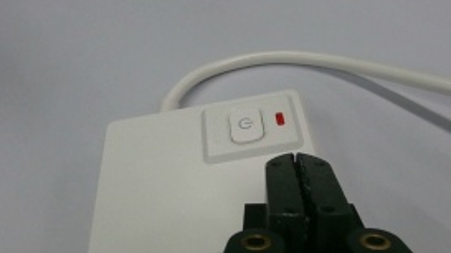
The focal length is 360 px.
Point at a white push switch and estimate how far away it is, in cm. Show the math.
Pixel: (245, 116)
Edges: (230, 125), (261, 125)
Size in pixels = 261 - 230 = 31 px
True size ≈ 1.2 cm
Distance from the camera = focal length * true size / size in pixels = 360 * 1.2 / 31 = 13.9 cm
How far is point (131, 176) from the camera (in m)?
0.137
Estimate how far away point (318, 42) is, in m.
0.209
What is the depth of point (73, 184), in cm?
16.8
